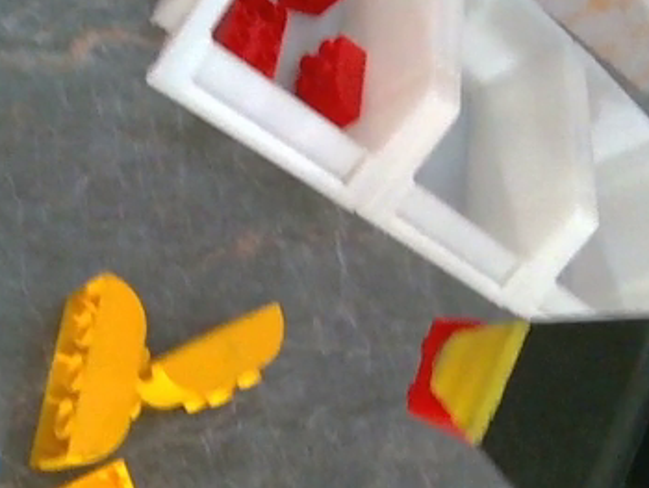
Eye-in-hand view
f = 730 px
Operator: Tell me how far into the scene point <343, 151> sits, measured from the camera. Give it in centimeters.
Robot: 34.0
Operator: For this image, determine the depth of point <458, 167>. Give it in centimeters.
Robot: 48.0
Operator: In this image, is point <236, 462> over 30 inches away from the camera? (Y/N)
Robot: N
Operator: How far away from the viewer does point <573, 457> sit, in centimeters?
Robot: 17.2
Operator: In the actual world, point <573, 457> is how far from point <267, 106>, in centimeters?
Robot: 19.9
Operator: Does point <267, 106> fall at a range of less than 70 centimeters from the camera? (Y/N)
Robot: Y
